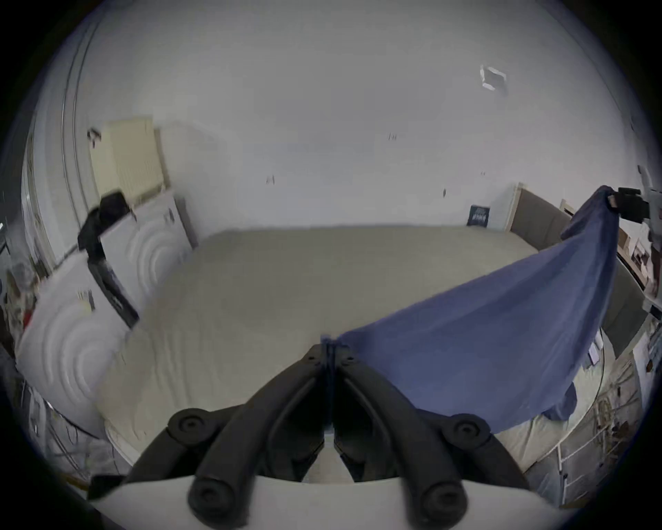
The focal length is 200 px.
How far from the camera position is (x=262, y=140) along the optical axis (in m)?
0.824

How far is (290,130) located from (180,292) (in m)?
0.890

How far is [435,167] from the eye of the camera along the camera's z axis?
882mm

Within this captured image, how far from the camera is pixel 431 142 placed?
806 mm

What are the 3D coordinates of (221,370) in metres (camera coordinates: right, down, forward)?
(-0.278, 0.265, 0.397)

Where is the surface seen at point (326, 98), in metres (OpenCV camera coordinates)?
(-0.024, -0.792, 0.706)

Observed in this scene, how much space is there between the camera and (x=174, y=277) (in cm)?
71.4

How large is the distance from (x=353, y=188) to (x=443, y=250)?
0.550 meters

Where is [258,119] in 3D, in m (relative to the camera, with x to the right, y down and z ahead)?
(-0.366, -0.731, 0.757)

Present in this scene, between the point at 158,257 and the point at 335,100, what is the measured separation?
1.186m

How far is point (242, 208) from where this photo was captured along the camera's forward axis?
104.1 centimetres

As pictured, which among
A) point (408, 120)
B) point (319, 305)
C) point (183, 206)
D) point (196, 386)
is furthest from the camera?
point (183, 206)

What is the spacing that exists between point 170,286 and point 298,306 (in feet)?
2.010

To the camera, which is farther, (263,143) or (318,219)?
(318,219)

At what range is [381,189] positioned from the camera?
97.7 centimetres

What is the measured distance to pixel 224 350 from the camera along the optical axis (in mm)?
445

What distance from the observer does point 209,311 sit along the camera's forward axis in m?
0.556

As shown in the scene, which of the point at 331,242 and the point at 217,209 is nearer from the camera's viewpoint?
the point at 331,242

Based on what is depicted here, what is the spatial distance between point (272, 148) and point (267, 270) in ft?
2.065

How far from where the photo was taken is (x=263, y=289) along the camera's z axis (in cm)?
64.1

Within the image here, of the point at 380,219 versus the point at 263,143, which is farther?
the point at 380,219

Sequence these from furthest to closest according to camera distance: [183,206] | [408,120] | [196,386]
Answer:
[183,206] > [408,120] > [196,386]

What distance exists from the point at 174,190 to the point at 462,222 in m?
1.874
